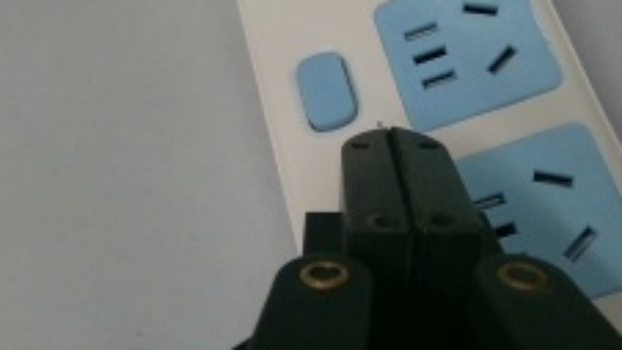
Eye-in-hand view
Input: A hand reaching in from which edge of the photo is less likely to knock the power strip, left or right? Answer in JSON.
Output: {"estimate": "left"}
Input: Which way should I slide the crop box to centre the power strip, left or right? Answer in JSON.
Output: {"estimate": "right"}
